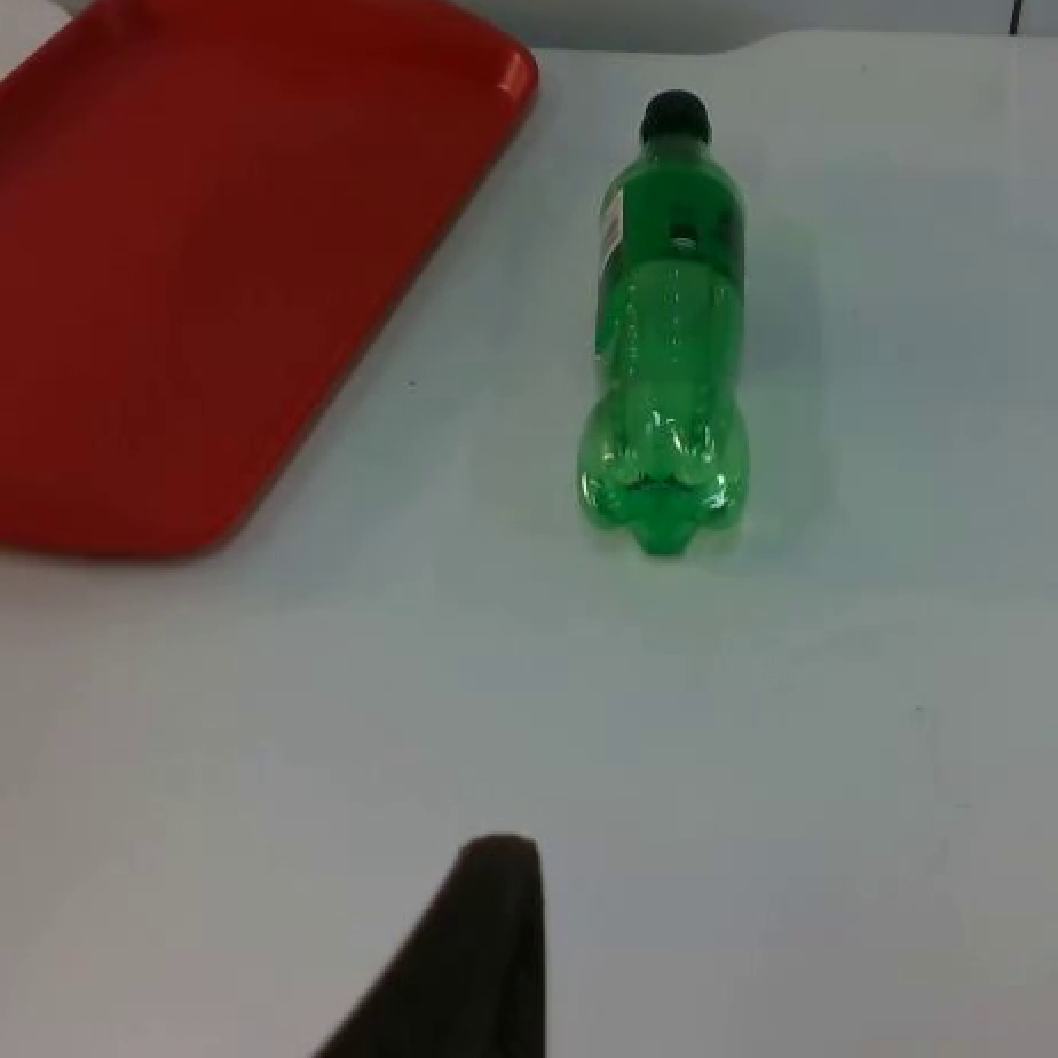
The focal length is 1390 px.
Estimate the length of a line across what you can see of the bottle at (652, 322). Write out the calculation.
Physical span ≈ 5.6 cm
Edges: (596, 322), (740, 322)
Span in the image = 740 - 596 = 144 px
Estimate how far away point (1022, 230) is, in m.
0.618
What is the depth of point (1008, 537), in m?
0.504
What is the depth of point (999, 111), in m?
0.677
